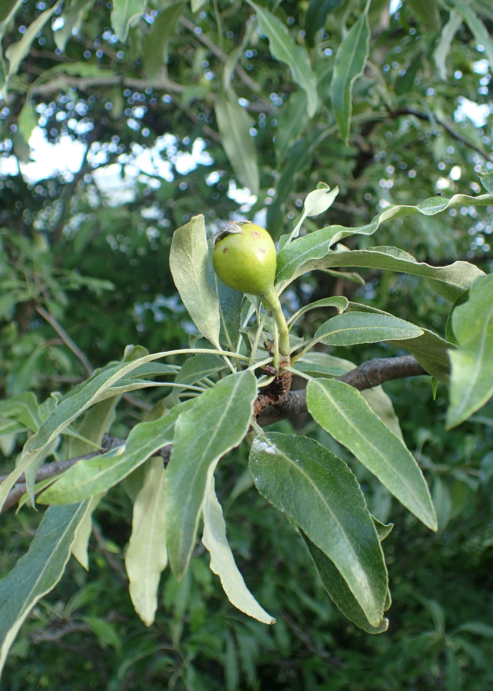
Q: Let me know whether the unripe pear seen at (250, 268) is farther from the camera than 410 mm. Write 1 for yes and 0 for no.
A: 0
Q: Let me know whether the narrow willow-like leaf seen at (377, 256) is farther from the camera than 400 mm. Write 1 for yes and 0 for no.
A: 0
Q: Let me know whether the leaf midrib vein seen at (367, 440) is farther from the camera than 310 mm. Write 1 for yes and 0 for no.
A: 0
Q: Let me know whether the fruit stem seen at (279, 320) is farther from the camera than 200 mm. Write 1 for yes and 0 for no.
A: 1
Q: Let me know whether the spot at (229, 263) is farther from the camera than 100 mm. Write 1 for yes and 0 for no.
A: 1
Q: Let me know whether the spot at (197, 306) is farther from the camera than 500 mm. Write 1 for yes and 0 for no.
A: 0
